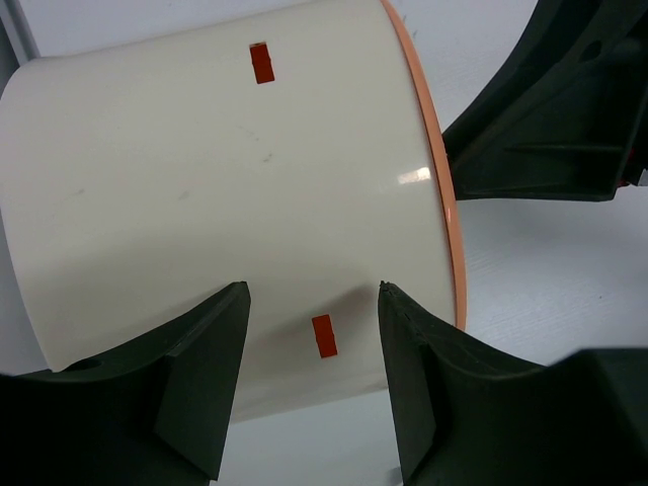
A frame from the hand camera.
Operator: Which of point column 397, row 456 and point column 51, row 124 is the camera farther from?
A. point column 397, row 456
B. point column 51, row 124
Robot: A.
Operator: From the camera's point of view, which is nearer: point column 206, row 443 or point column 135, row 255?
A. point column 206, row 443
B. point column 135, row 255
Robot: A.
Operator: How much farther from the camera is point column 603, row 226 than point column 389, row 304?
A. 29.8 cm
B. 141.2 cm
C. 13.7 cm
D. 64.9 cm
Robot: A.
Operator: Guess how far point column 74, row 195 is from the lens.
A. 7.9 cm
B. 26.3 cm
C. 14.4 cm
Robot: C.
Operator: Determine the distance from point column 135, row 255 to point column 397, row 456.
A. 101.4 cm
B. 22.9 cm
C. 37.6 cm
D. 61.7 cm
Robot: C.
